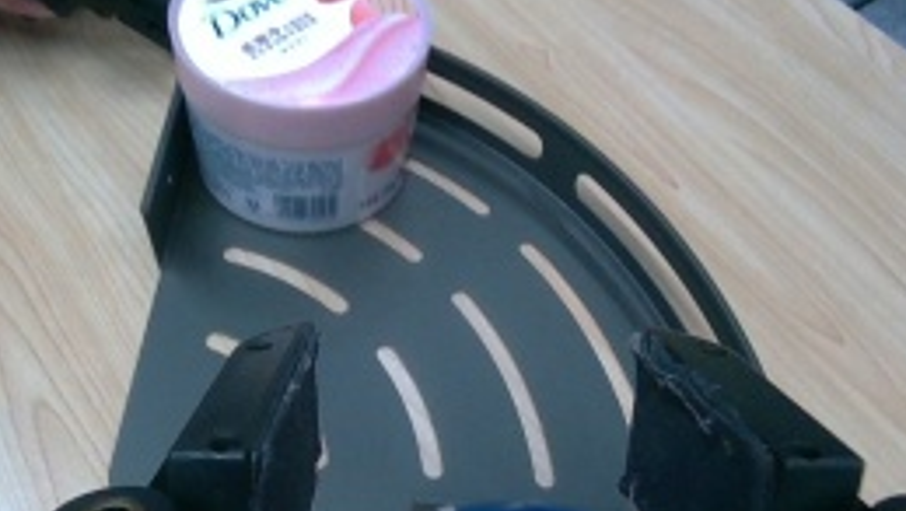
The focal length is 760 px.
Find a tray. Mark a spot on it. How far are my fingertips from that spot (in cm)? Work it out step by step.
Where the fingertips would meet: pixel (461, 396), depth ≈ 11.2 cm
Tray: pixel (480, 295), depth ≈ 31.1 cm
Forward = object depth − fingertip depth = 31.1 − 11.2 = 19.9 cm
Right of the fingertips ≈ 2.4 cm
Down from the fingertips ≈ -3.0 cm
Straight-line distance = √(forward² + right² + down²) = √(19.9² + 2.4² + (-3.0)²) = 20.3 cm
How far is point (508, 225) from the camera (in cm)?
32.9
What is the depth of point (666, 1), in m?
0.42
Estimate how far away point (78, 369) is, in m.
0.28
